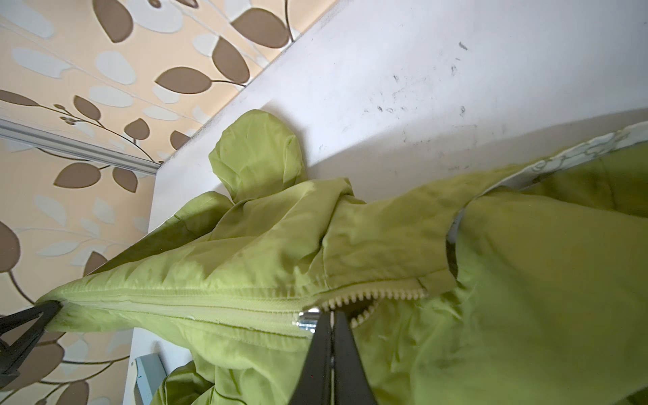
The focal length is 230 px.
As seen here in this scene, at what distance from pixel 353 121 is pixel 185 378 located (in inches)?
17.52

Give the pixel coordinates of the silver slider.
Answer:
[308,321]

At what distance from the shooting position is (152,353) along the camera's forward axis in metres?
0.521

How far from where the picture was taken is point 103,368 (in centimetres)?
60.4

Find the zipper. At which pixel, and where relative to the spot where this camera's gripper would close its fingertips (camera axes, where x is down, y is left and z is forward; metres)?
[210,304], offset (0.017, 0.081, 0.058)

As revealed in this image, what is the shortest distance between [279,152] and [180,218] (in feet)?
0.744

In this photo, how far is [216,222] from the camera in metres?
0.407

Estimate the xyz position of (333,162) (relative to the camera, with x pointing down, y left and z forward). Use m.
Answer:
(-0.044, -0.002, 0.306)

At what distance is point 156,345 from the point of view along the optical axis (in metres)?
0.517

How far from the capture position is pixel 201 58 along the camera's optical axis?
468mm

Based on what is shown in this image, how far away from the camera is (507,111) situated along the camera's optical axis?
0.199 metres

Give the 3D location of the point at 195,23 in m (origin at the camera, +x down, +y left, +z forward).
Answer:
(-0.293, 0.246, 0.408)

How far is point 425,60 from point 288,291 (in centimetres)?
26.7

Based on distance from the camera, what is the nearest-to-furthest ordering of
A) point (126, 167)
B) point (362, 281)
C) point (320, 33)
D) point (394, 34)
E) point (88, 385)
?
point (362, 281), point (394, 34), point (320, 33), point (88, 385), point (126, 167)

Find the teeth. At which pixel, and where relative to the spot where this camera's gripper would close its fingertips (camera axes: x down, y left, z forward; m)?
(380, 295), offset (-0.006, -0.024, 0.014)

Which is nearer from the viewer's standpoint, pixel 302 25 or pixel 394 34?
pixel 394 34

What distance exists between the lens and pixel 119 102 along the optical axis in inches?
21.50

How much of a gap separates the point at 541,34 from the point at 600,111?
8.1 centimetres

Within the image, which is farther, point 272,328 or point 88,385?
point 88,385

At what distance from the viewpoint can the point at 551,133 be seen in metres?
0.177
